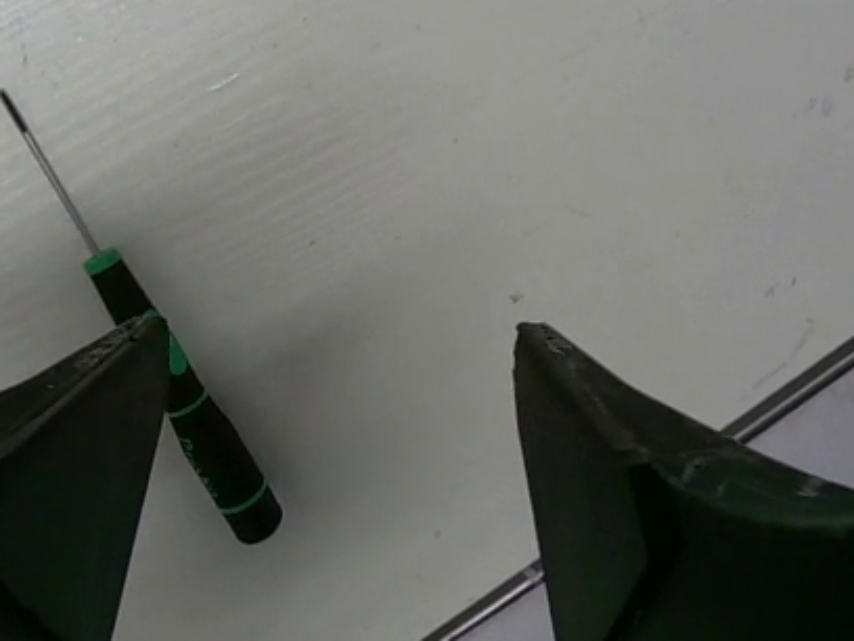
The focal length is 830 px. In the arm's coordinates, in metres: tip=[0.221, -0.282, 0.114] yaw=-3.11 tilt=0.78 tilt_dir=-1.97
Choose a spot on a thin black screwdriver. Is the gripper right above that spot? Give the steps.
Thin black screwdriver: pixel (212, 447)
Going straight down, the gripper lands at: (222, 242)
Gap right in the picture ~ -0.007 m
Gap up in the picture ~ -0.058 m
Picture right, in the arm's axes = (cos(yaw), sin(yaw)) = (cos(-3.11), sin(-3.11)) = (-1.000, -0.032)
Picture up, in the arm's axes = (-sin(yaw), cos(yaw)) = (0.032, -1.000)
Move = gap right * picture right + gap up * picture up = -0.007 * (-1.000, -0.032) + (-0.058) * (0.032, -1.000) = (0.005, 0.058) m
Target = tip + move = (0.221, -0.282) + (0.005, 0.058) = (0.226, -0.224) m
Distance to move = sqrt(0.005**2 + 0.058**2) = 0.058 m
Lined up (within 0.02 m)? 0.058 >= 0.02, so no
